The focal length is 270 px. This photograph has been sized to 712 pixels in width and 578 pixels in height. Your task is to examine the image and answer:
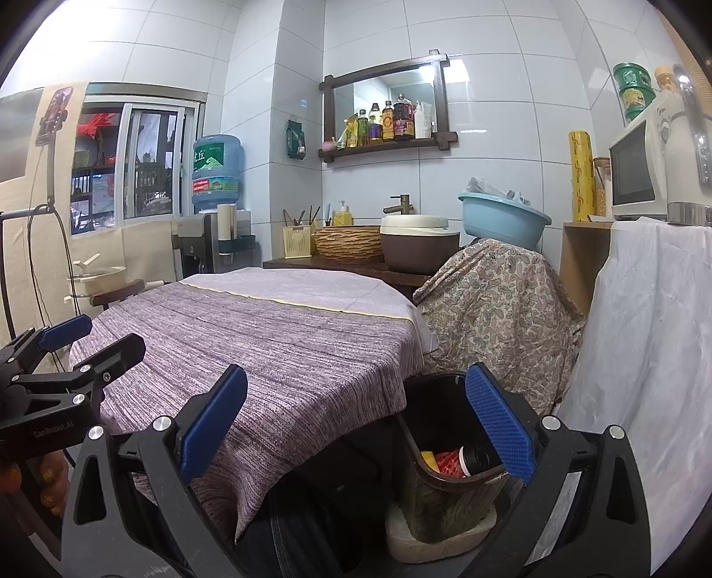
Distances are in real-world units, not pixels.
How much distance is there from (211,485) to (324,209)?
1511 mm

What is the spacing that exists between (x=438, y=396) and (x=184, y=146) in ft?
5.703

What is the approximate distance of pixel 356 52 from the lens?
1.192 metres

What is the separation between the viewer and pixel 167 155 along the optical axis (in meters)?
1.192

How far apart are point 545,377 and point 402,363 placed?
2.065 feet

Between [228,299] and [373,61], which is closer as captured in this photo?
[228,299]

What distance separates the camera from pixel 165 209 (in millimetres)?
1231

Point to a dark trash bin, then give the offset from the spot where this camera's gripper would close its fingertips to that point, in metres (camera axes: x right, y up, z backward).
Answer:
(438,498), offset (0.129, -0.297, -0.193)

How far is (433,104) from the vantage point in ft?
3.578

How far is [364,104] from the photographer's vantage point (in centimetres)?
128.6

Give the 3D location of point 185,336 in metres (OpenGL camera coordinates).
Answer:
(-0.295, -0.084, -0.403)

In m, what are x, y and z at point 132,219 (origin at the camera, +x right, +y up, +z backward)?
(-1.186, 0.360, -1.056)

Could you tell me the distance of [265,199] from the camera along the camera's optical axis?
48.86 inches

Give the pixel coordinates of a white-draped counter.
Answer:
(654, 338)

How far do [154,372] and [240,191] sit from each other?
1.274 m

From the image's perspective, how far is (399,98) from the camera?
108.2cm

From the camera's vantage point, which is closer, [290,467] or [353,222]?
[290,467]

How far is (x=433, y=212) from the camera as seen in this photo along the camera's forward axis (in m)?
1.239

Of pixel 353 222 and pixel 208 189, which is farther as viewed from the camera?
pixel 353 222
